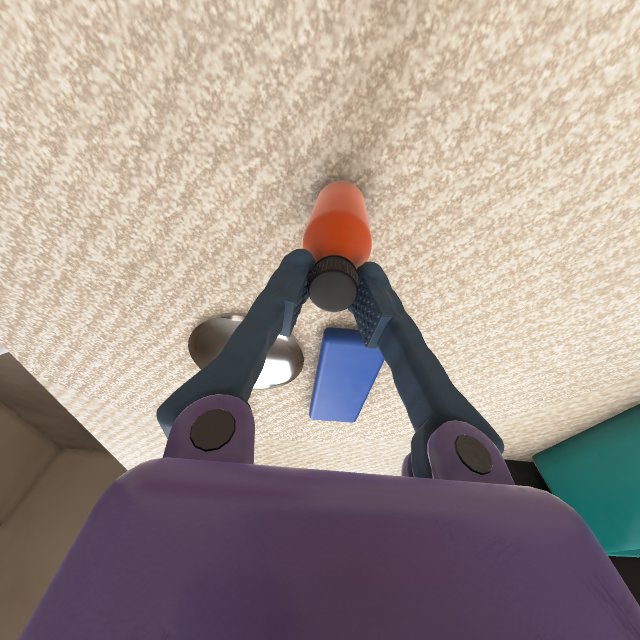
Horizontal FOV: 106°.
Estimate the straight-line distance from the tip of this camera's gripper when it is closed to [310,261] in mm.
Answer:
21

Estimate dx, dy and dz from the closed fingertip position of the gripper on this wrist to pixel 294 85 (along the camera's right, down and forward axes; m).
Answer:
(-0.025, -0.145, 0.038)

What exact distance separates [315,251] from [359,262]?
0.03 m

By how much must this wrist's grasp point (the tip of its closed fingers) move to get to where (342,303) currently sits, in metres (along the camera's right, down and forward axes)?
(0.004, 0.014, -0.017)

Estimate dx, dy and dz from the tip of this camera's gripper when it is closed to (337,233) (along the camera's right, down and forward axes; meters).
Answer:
(0.003, -0.024, -0.003)

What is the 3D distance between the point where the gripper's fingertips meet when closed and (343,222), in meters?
0.03

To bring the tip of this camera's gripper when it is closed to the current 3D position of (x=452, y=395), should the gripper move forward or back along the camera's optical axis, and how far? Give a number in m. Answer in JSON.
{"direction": "back", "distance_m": 0.056}

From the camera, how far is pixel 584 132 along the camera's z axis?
0.19 m

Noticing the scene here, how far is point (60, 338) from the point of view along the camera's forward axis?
1.148 feet

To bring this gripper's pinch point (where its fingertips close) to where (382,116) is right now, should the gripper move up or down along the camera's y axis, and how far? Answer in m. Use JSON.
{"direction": "up", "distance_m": 0.131}

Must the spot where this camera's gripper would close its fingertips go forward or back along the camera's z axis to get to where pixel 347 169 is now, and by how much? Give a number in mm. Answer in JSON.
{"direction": "forward", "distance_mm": 72}

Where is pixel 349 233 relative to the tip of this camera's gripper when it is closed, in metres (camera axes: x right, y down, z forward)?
(0.010, -0.025, -0.002)

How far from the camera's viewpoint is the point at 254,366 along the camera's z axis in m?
0.08

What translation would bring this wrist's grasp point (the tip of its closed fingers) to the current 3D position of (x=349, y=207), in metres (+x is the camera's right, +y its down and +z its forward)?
(0.011, -0.046, 0.013)

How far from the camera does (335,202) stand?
152 mm

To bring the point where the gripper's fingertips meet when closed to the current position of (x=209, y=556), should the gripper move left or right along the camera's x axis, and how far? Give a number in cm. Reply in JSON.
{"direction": "left", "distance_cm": 2.1}

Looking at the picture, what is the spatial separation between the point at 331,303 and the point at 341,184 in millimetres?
125

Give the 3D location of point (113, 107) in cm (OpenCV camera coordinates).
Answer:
(-15.5, -15.9, 18.1)

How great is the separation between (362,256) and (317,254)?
27 millimetres

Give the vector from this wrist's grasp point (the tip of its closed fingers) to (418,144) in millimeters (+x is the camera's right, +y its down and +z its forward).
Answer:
(72, -118, 60)
